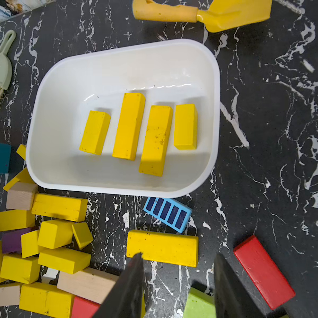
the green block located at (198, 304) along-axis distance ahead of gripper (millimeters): 48
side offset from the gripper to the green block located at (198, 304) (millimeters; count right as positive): 20
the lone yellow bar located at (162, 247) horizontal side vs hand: left
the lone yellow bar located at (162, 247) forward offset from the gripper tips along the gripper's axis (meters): 0.087
